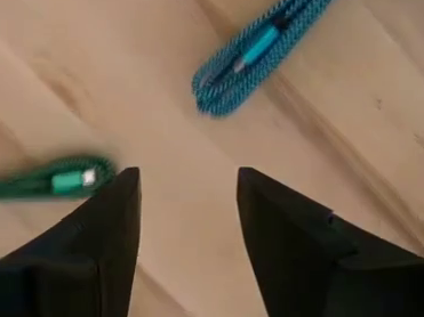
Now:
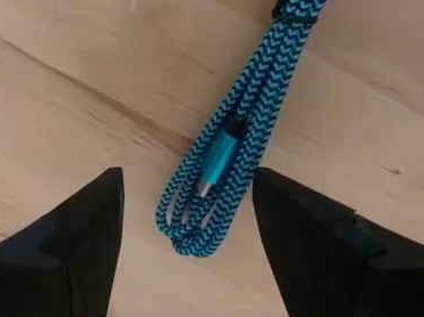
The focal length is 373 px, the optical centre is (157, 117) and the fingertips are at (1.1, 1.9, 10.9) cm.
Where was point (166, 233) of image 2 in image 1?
[196, 94]
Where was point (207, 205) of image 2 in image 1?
[236, 78]
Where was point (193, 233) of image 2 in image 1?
[219, 97]
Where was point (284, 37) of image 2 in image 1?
out of view
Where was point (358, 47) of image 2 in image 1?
out of view
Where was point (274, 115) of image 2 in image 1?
[307, 26]
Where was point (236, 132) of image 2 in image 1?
[280, 25]
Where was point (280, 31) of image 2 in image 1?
out of view
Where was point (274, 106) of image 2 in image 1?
[310, 19]
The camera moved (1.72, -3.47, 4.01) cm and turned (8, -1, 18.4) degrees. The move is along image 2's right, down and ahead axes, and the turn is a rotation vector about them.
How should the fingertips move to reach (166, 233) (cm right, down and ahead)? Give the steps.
Match in image 1: (196, 94)
Lens distortion: small
Without the rotation = (196, 94) rotated by (-8, 1, -18.4) degrees = (201, 133)
Disparity in y = 133 - 233 = -100 px
Pixels from centre = 133 - 117 = 16 px
Depth = (focal length · move down - pixels from centre · move ahead) / disparity = (373 · (-3.47) - 16 · 4.01) / (-100) = (-1294.31 - 64.16) / (-100) = -1358.47 / (-100) = 13.6 cm
Right of the camera = (x - centre x) · depth / focal length = (166 - 157) · 13.6 / 373 = 0.3 cm
Down from the camera = (y - centre y) · depth / focal length = (233 - 117) · 13.6 / 373 = 4.2 cm
From the fingertips = (right, down, depth) - fingertips = (0.3, 4.2, 13.6) - (1.1, 1.9, 10.9) = (-0.8, 2.3, 2.7) cm
If I closed now, would that point be between the fingertips? no
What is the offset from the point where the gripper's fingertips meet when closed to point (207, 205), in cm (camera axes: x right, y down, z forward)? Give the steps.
Match in image 1: (236, 78)
Lens distortion: small
Without the rotation = (236, 78) rotated by (-8, 1, -18.4) degrees = (234, 105)
Disparity in y = 105 - 205 = -100 px
Pixels from centre = 105 - 117 = -12 px
Depth = (focal length · move down - pixels from centre · move ahead) / disparity = (373 · (-3.47) - (-12) · 4.01) / (-100) = (-1294.31 - (-48.12)) / (-100) = -1246.19 / (-100) = 12.5 cm
Right of the camera = (x - centre x) · depth / focal length = (207 - 157) · 12.5 / 373 = 1.7 cm
Down from the camera = (y - centre y) · depth / focal length = (205 - 117) · 12.5 / 373 = 2.9 cm
From the fingertips = (right, down, depth) - fingertips = (1.7, 2.9, 12.5) - (1.1, 1.9, 10.9) = (0.6, 1.0, 1.6) cm
If I closed now, would that point be between the fingertips? maybe
